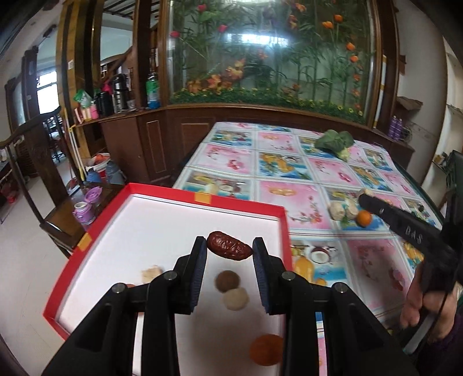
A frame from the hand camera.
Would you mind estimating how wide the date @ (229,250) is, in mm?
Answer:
15 mm.
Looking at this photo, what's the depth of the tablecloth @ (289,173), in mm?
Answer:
389 mm.
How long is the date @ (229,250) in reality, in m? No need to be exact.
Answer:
0.03 m.
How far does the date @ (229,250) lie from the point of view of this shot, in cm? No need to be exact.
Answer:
11 cm.
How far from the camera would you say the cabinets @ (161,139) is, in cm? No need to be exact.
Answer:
137 cm.
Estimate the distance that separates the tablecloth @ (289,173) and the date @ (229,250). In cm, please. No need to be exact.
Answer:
32 cm.
